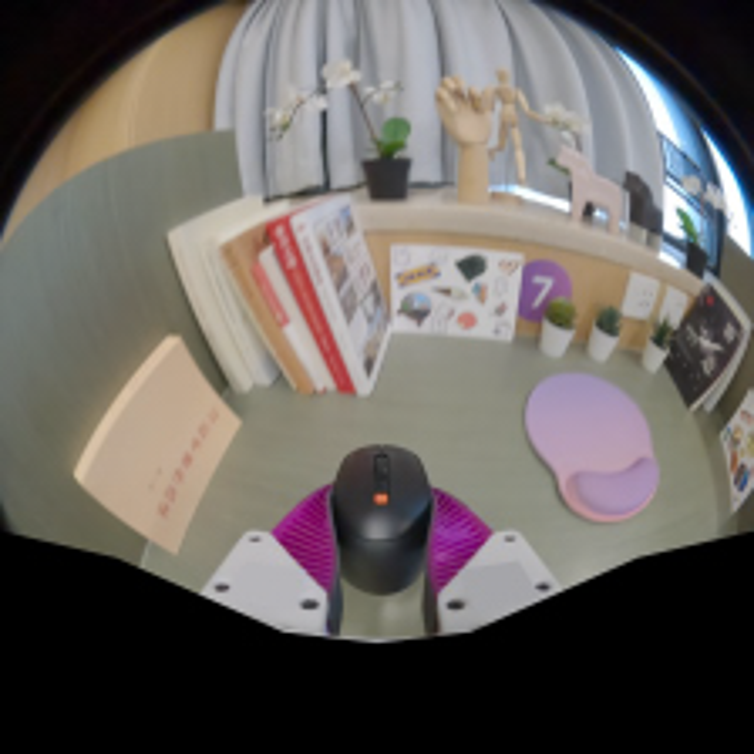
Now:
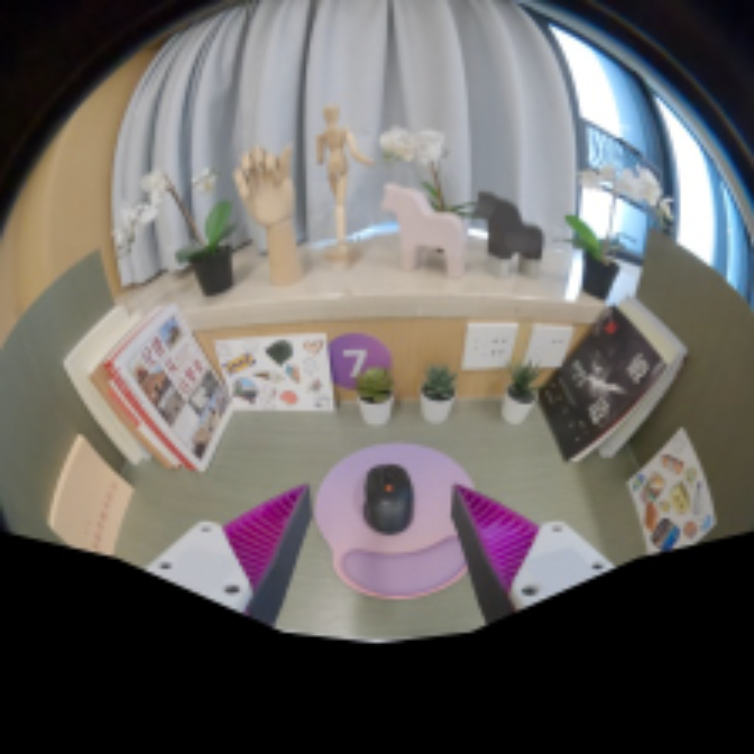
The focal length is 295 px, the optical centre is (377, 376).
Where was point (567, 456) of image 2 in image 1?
[688, 403]
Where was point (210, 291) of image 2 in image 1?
[381, 196]
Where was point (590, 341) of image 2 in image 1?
[697, 310]
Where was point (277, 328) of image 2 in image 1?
[475, 240]
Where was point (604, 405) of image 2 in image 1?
[711, 361]
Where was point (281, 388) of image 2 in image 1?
[460, 309]
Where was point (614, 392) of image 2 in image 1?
[717, 350]
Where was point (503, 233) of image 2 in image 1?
[643, 208]
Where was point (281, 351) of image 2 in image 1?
[473, 266]
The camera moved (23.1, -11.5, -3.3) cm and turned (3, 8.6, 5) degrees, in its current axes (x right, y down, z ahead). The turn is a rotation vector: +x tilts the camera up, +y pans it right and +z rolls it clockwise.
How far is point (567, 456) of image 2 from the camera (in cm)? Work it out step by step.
Match in image 1: (688, 403)
Lens distortion: too large to triangulate
Estimated depth ≈ 41.3 cm
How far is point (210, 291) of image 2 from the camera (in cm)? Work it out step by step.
Match in image 1: (381, 196)
Lens distortion: too large to triangulate
Estimated depth ≈ 46.3 cm
